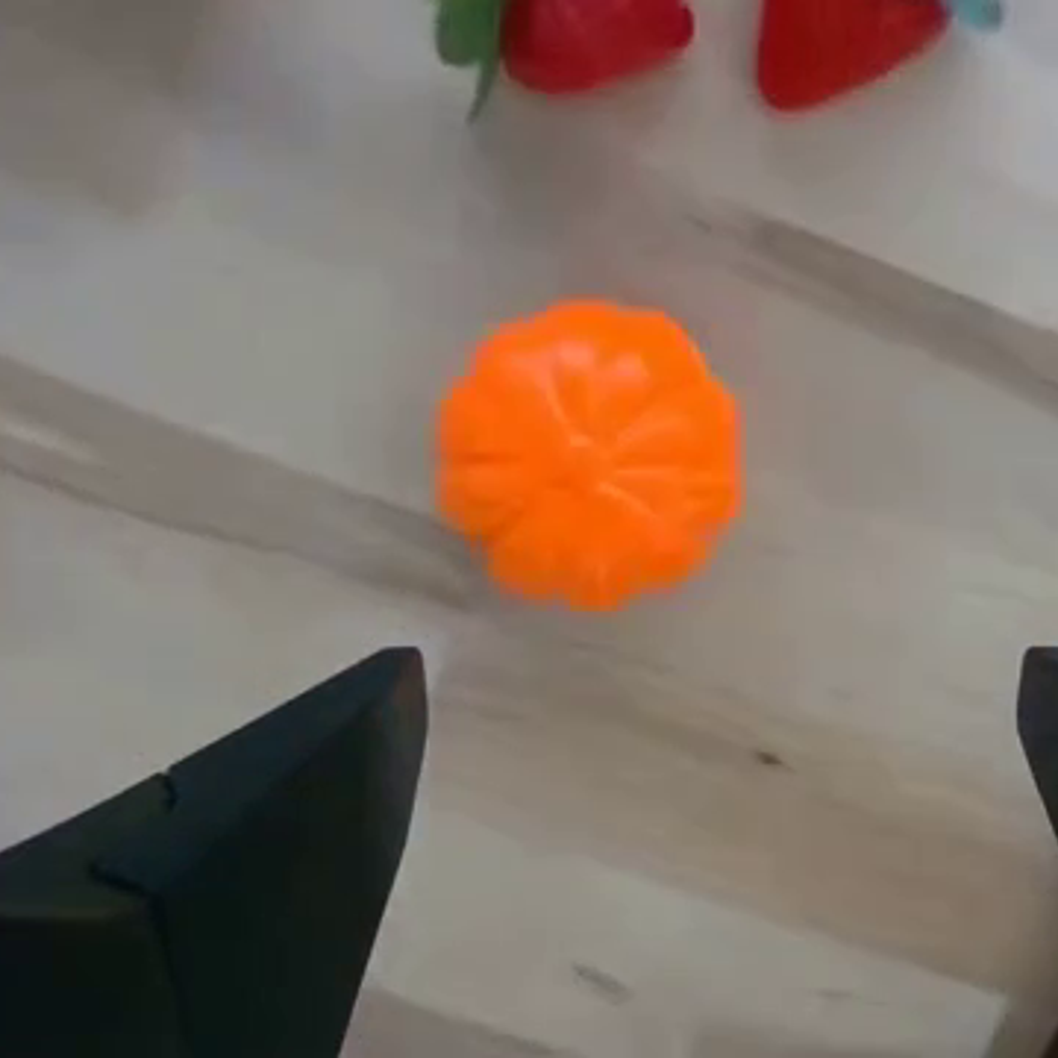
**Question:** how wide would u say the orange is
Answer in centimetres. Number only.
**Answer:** 4.8

